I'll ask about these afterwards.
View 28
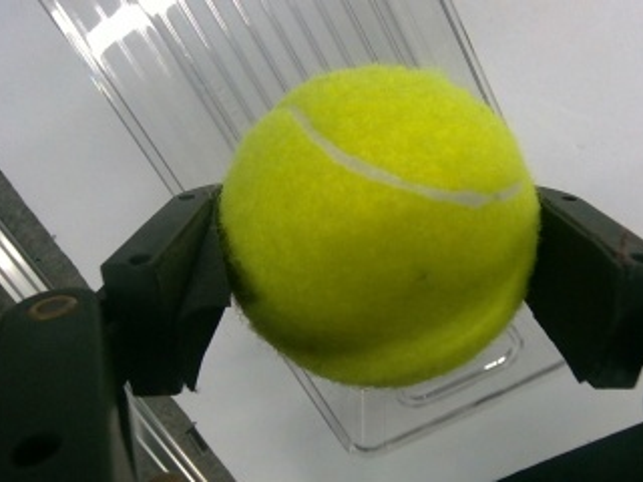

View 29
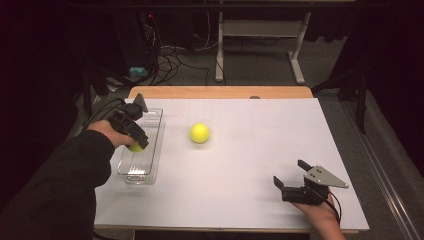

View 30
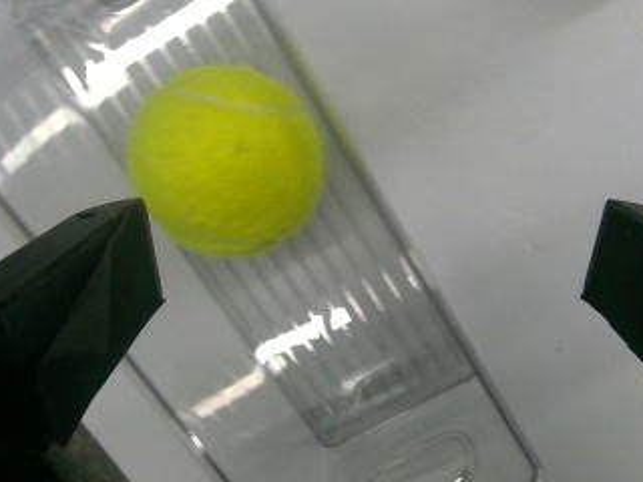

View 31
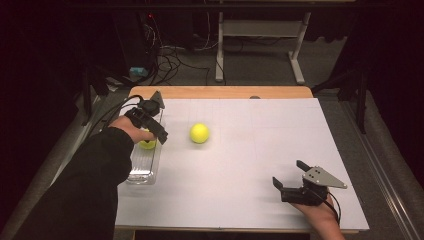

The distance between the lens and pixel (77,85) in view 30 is 19.4 cm.
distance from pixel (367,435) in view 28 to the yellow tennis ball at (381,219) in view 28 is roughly 20.7 cm
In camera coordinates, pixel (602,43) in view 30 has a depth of 17.5 cm.
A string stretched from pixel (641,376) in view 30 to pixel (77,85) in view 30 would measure 30.1 cm.
